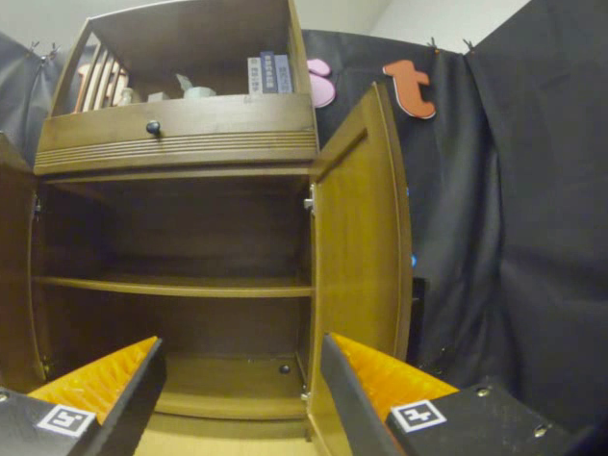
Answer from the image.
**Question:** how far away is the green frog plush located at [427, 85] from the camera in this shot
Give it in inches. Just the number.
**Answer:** no green frog plush visible

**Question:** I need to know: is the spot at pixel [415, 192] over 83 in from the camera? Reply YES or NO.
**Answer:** NO

